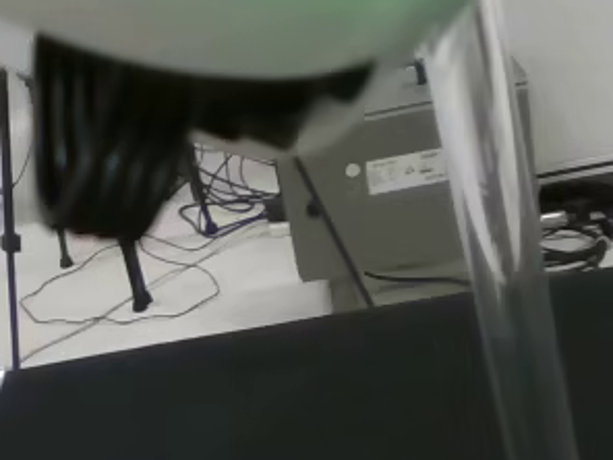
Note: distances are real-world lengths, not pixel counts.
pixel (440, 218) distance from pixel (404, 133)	0.2 meters.
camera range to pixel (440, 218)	2.3 meters.
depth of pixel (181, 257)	2.9 meters.
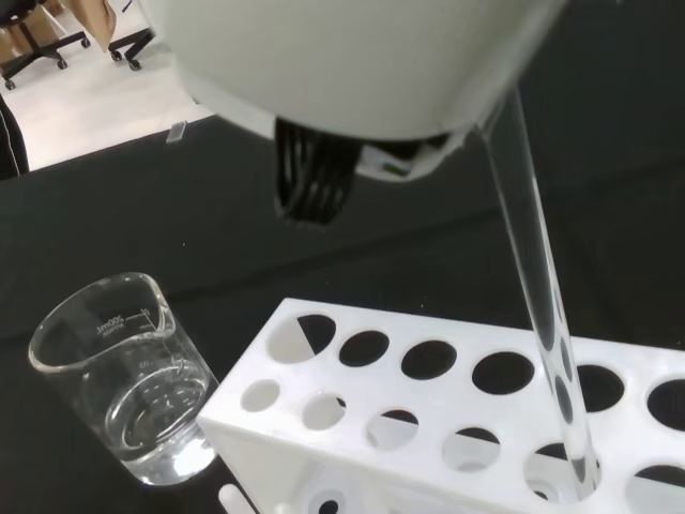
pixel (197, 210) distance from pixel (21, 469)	0.3 meters.
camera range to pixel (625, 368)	0.2 meters.
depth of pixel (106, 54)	4.4 meters.
